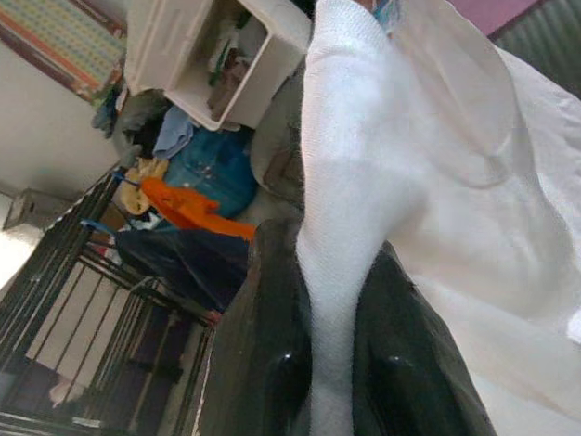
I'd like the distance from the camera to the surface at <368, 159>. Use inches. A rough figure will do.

3 in

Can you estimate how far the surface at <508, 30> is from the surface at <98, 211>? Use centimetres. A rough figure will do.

84 cm

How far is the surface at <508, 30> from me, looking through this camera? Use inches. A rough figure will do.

26 in

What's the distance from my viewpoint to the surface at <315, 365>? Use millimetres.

63 mm

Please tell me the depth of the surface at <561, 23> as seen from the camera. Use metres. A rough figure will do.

0.61 m

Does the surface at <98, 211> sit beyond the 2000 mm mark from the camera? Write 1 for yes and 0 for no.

0

